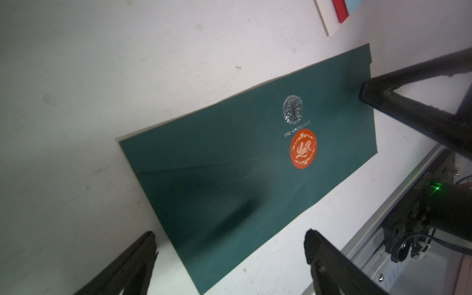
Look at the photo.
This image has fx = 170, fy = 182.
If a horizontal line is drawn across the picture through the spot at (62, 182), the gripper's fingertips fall below it.
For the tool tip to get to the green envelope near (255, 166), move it 1.5 centimetres to the right, 2.2 centimetres up and 3.6 centimetres forward.
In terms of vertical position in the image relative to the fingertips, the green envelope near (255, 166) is further up.
